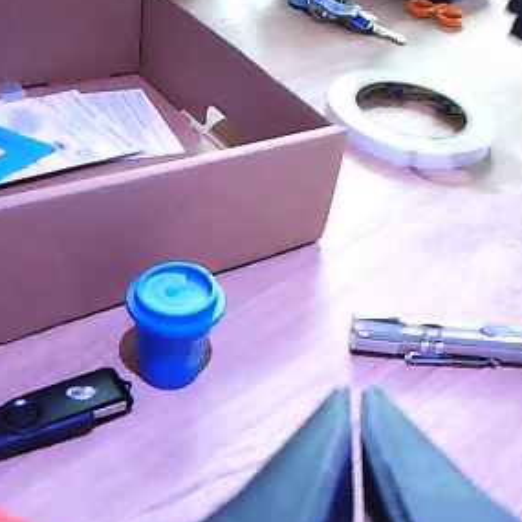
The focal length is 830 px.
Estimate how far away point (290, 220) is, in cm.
40.6
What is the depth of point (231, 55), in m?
0.463
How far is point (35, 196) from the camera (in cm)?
30.6
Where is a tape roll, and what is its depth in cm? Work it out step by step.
Location: (402, 149)
Opposite edges: (329, 108), (491, 136)
Apparent span = sqrt((491 - 329)**2 + (136 - 108)**2) = 164 px
True span ~ 10.9 cm
Distance = focal length * true span / apparent span = 830 * 10.9 / 164 = 55.2 cm
